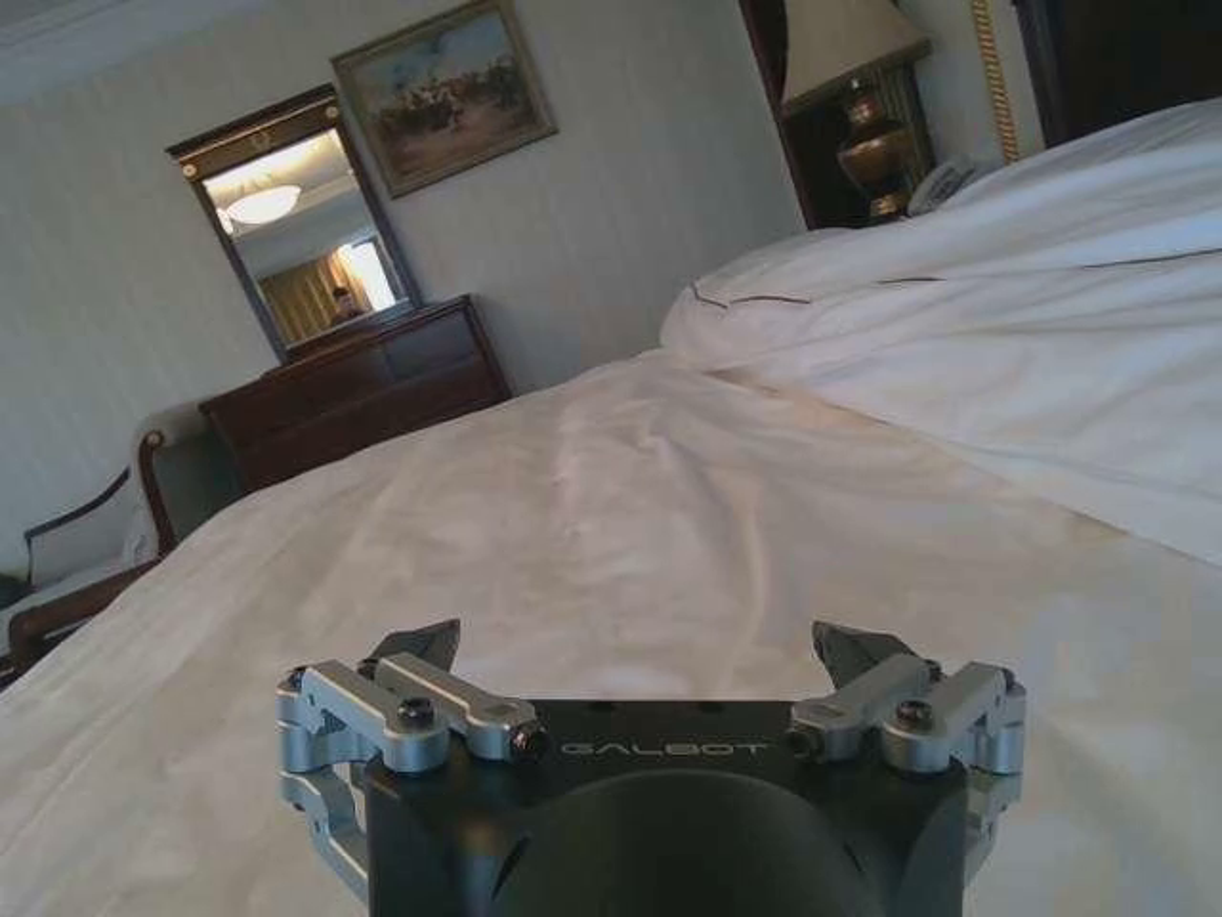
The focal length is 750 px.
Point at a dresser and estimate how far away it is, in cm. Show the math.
Position in the image: (409, 371)
Opposite edges: (222, 435), (487, 341)
Size in the image = √((487 − 222)² + (435 − 341)²) = 281 px
Actual size ≈ 112.1 cm
Distance from the camera = focal length × actual size ÷ size in the image = 750 × 112.1 ÷ 281 = 299.2 cm
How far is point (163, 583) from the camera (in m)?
1.110
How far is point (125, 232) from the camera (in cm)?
319.5
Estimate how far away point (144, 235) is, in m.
3.207
